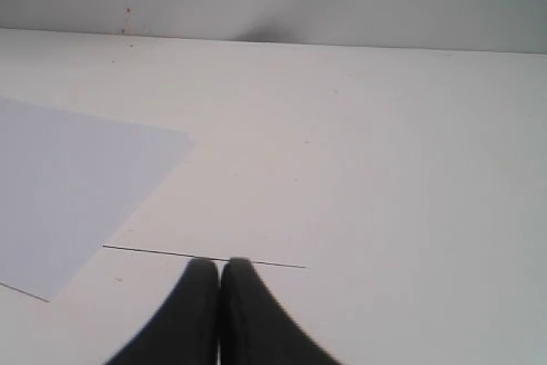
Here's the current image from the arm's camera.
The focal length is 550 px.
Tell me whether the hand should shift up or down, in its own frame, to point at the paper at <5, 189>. It's down.
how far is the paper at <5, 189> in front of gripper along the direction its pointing Around 31.2 cm to go.
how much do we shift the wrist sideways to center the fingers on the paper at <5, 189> 16.3 cm to the left or so.
